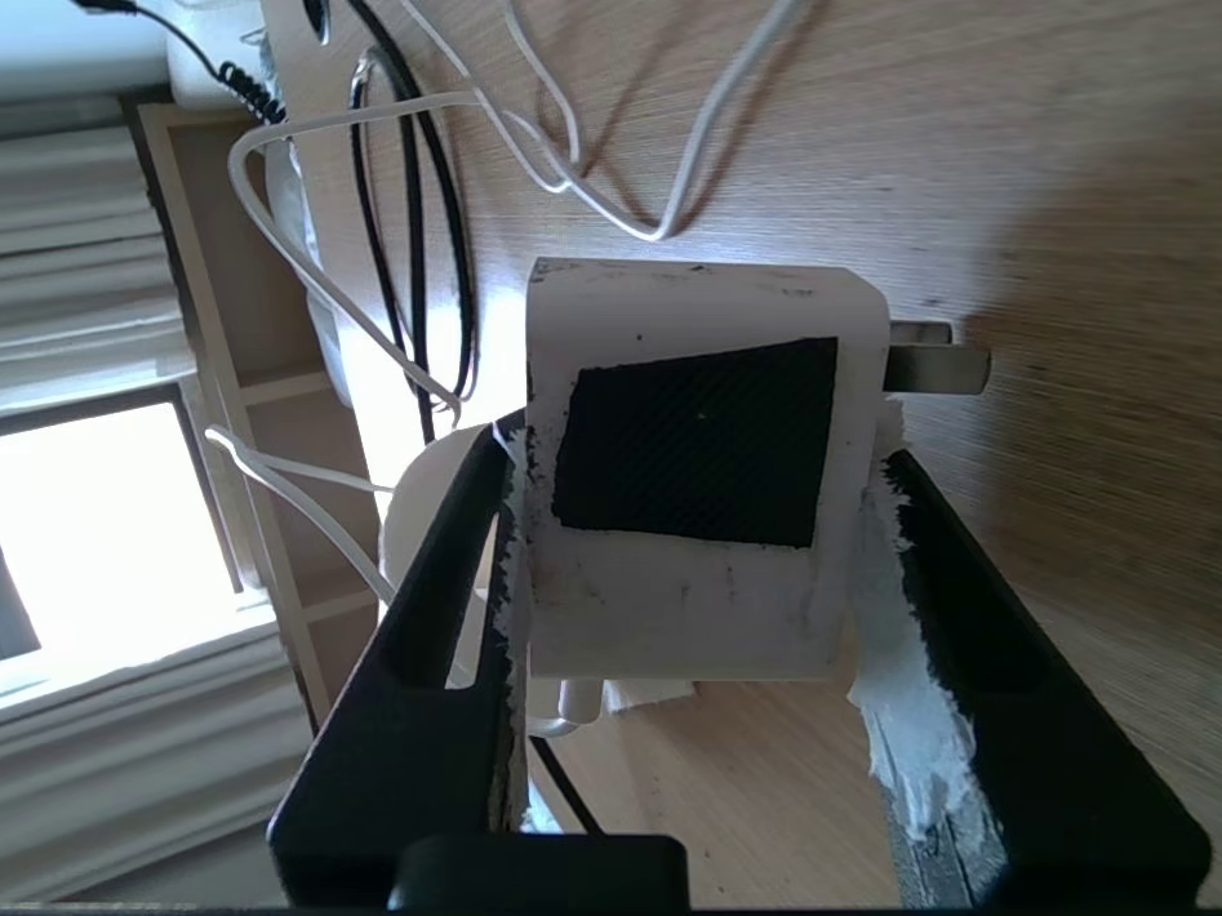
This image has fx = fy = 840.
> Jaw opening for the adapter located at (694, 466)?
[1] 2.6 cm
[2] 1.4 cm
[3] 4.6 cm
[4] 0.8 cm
3
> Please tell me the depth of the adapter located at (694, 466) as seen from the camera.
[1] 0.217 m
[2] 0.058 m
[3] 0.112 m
3
